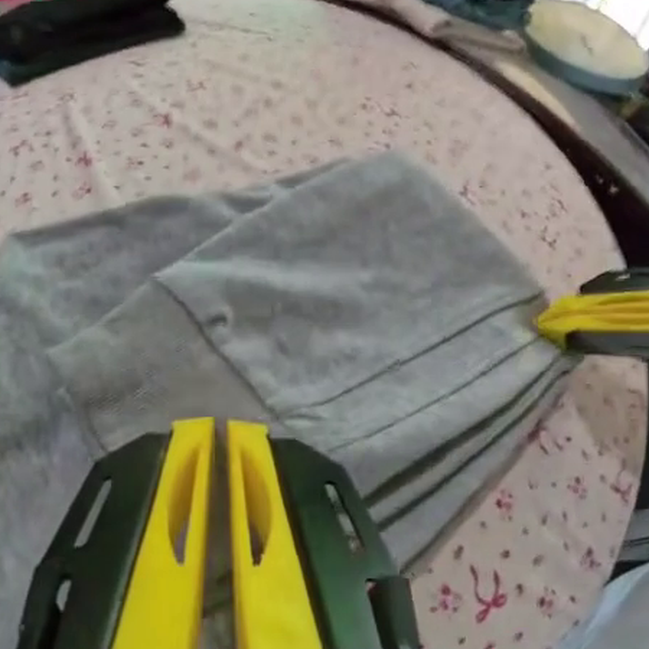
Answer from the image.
| viewer distance to the point at (78, 420) | 24 cm. |
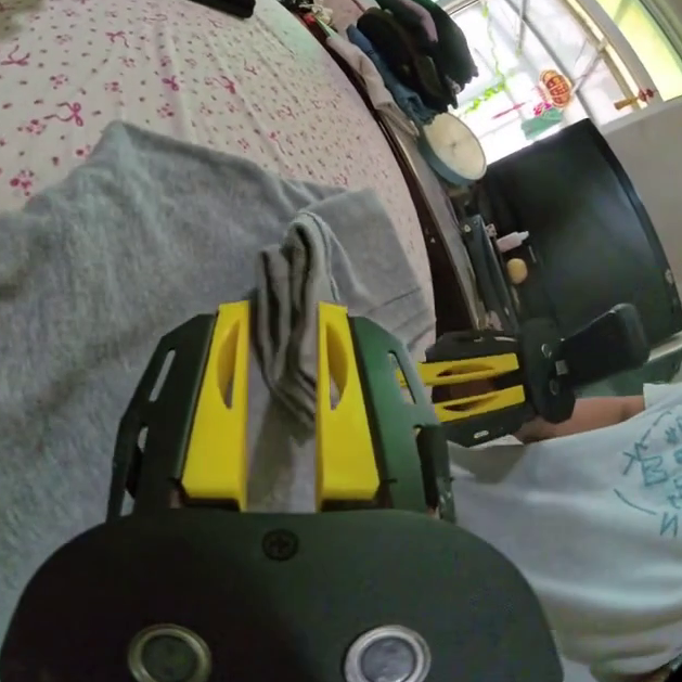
| viewer distance to the point at (124, 92) | 21 cm. |
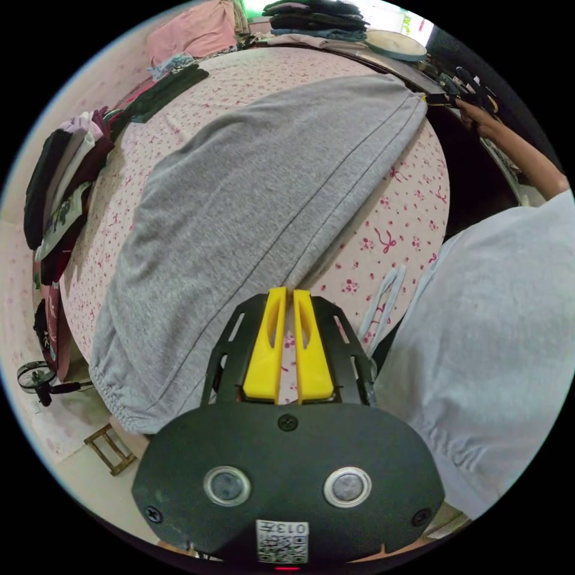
| viewer distance to the point at (348, 214) | 23 cm. |
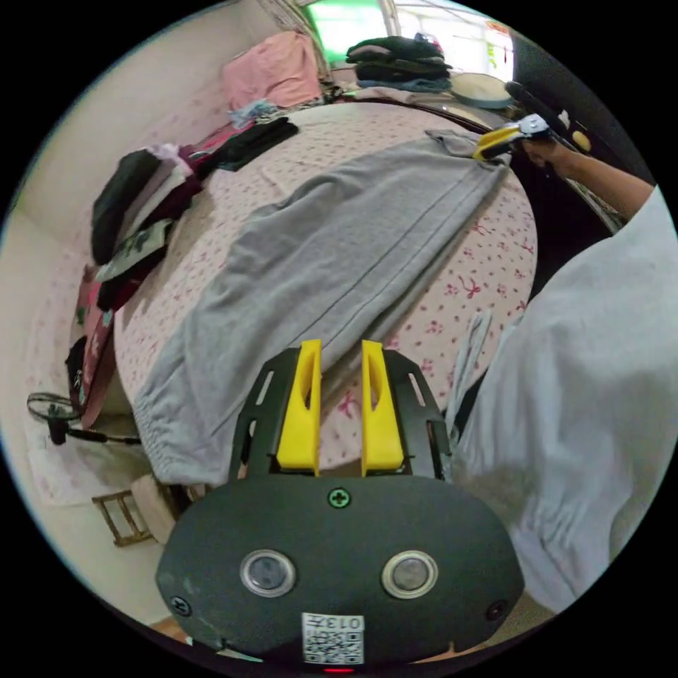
| viewer distance to the point at (323, 452) | 28 cm. |
